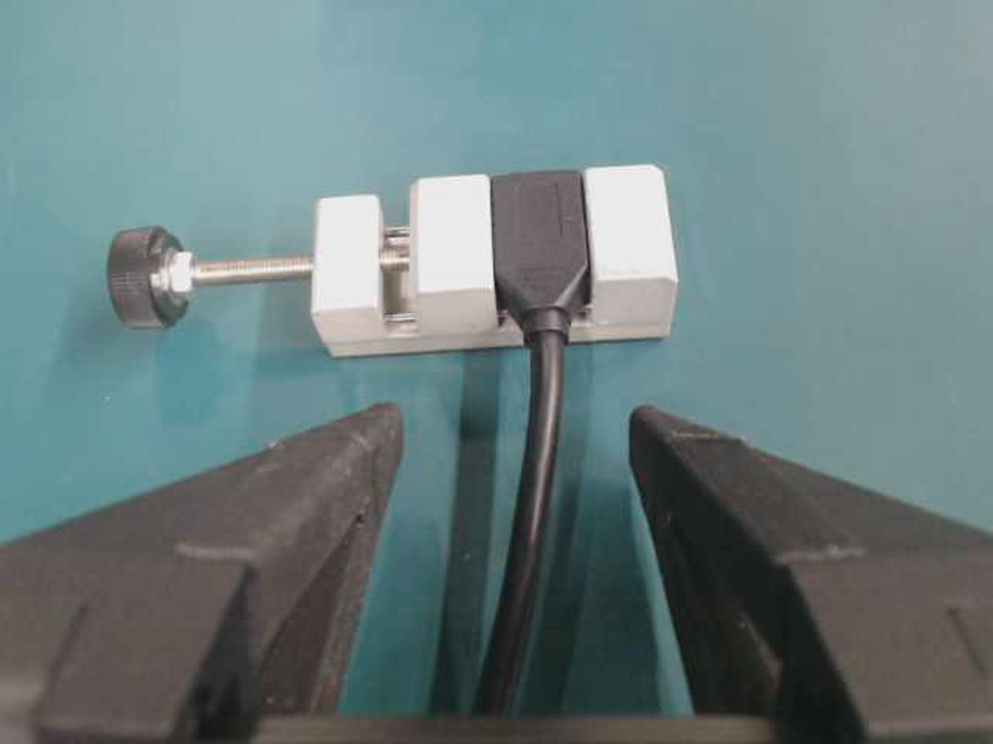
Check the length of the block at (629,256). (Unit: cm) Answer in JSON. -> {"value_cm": 3.1}
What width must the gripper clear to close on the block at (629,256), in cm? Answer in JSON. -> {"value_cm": 1.4}
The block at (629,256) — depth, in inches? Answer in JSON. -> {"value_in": 6.6}
